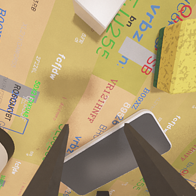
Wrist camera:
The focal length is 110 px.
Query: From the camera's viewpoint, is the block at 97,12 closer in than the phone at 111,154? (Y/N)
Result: Y.
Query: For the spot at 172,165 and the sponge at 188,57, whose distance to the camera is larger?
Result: The spot at 172,165.
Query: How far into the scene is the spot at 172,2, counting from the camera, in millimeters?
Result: Around 106 mm.
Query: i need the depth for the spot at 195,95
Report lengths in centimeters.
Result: Around 14.4 cm.
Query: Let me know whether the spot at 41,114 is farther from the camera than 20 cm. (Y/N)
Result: N.
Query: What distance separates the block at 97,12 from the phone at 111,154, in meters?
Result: Around 0.154 m.
